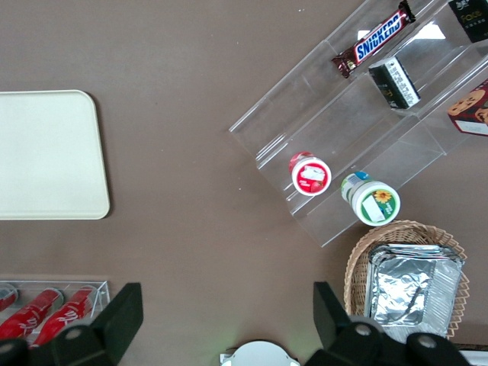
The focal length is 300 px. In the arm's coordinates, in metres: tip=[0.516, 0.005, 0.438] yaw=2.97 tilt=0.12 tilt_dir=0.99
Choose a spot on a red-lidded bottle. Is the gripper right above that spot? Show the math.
Red-lidded bottle: at (309, 173)
Where the gripper would land: (254, 157)
Gap right in the image: about 0.084 m
Gap up in the image: about 0.001 m
Image right, in the arm's axes = (cos(yaw), sin(yaw)) = (cos(2.97), sin(2.97)) = (-0.985, 0.171)
Image up, in the arm's axes = (-sin(yaw), cos(yaw)) = (-0.171, -0.985)
Move = gap right * image right + gap up * image up = 0.084 * (-0.985, 0.171) + 0.001 * (-0.171, -0.985) = (-0.083, 0.013) m
Target = tip + move = (0.516, 0.005) + (-0.083, 0.013) = (0.433, 0.018) m
Length of the move = sqrt((-0.083)^2 + 0.013^2) = 0.084 m
Lined up (within 0.02 m)? 0.084 >= 0.02, so no
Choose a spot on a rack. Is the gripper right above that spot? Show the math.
Rack: at (343, 122)
Where the gripper would land: (254, 157)
Gap right in the image: about 0.150 m
Gap up in the image: about 0.069 m
Image right, in the arm's axes = (cos(yaw), sin(yaw)) = (cos(2.97), sin(2.97)) = (-0.985, 0.171)
Image up, in the arm's axes = (-sin(yaw), cos(yaw)) = (-0.171, -0.985)
Move = gap right * image right + gap up * image up = 0.150 * (-0.985, 0.171) + 0.069 * (-0.171, -0.985) = (-0.160, -0.042) m
Target = tip + move = (0.516, 0.005) + (-0.160, -0.042) = (0.356, -0.037) m
Length of the move = sqrt((-0.160)^2 + (-0.042)^2) = 0.165 m
Lined up (within 0.02 m)? 0.165 >= 0.02, so no
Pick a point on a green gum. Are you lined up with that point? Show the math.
Green gum: at (371, 198)
Where the gripper would land: (254, 157)
Gap right in the image: about 0.150 m
Gap up in the image: about -0.018 m
Image right, in the arm's axes = (cos(yaw), sin(yaw)) = (cos(2.97), sin(2.97)) = (-0.985, 0.171)
Image up, in the arm's axes = (-sin(yaw), cos(yaw)) = (-0.171, -0.985)
Move = gap right * image right + gap up * image up = 0.150 * (-0.985, 0.171) + (-0.018) * (-0.171, -0.985) = (-0.145, 0.043) m
Target = tip + move = (0.516, 0.005) + (-0.145, 0.043) = (0.371, 0.048) m
Length of the move = sqrt((-0.145)^2 + 0.043^2) = 0.151 m
Lined up (within 0.02 m)? 0.151 >= 0.02, so no
